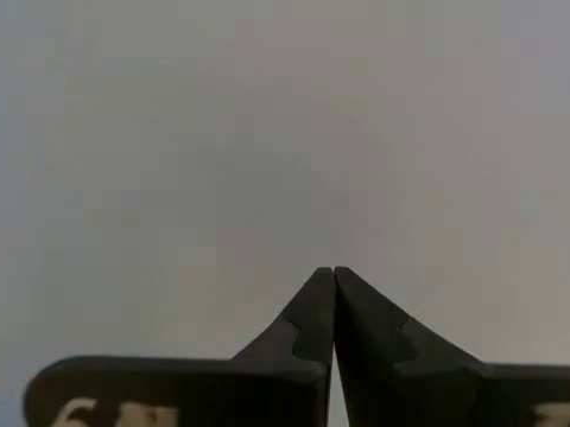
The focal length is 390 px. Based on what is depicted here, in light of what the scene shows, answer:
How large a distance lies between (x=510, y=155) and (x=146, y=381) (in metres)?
0.12

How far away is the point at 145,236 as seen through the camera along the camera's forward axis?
0.12 metres

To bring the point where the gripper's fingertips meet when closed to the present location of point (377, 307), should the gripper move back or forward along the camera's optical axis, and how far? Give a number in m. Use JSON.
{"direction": "back", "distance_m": 0.031}

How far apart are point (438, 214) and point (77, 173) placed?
0.361 ft

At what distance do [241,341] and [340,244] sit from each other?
45mm

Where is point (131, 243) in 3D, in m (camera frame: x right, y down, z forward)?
(-0.047, 0.009, 0.118)

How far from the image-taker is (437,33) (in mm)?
110

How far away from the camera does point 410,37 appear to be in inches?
4.33

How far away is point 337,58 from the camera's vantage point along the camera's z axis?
0.11 metres

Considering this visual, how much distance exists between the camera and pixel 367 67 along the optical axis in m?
0.11

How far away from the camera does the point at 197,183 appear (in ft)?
0.38

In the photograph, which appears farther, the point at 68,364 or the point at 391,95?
the point at 391,95

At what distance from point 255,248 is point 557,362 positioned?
118mm

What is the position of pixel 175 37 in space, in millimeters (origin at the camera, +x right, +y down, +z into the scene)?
(-30, -49, 107)

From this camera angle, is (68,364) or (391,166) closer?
(68,364)

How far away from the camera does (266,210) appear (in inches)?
4.63

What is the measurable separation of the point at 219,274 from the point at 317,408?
0.282 feet

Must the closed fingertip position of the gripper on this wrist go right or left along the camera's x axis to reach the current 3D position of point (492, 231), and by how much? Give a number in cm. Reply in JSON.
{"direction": "right", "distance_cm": 5.5}

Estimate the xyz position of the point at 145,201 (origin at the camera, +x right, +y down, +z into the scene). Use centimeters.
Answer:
(-4.1, -0.4, 11.5)

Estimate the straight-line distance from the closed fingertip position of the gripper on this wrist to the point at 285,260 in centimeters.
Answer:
1.9

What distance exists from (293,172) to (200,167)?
2.8 centimetres

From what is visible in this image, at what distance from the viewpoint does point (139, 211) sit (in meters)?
0.12

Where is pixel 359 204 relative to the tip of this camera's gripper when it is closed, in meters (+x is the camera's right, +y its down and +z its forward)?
(0.010, -0.023, 0.010)

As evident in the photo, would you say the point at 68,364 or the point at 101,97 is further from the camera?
the point at 101,97

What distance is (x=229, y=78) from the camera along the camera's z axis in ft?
0.36
